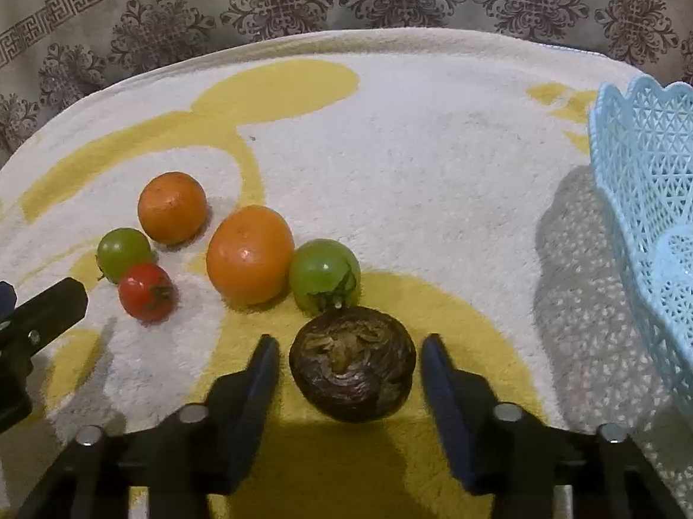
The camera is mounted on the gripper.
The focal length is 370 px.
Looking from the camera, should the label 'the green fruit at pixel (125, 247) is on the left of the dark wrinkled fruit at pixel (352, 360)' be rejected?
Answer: no
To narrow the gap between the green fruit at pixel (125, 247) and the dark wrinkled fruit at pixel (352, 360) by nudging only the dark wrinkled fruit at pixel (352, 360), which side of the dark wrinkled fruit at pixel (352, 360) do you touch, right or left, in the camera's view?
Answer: right
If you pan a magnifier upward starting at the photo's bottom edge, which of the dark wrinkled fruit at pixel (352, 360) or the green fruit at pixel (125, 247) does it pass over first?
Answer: the dark wrinkled fruit
